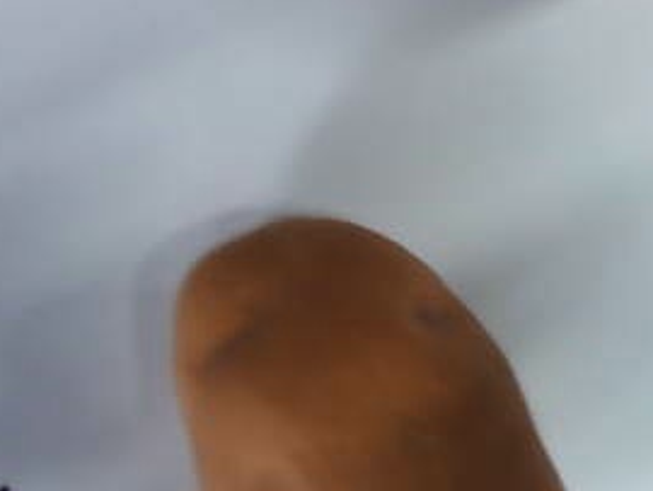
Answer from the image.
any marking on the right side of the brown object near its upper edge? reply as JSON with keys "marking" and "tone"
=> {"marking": "small spot", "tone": "dark"}
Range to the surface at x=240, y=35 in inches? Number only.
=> 9.7
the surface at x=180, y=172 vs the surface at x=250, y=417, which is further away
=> surface at x=180, y=172
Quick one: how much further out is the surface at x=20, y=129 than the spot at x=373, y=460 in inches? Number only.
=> 3.0
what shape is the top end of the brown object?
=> It's rounded, like a blunt dome.
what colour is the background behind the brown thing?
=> It's a pale bluish grey, close to white.
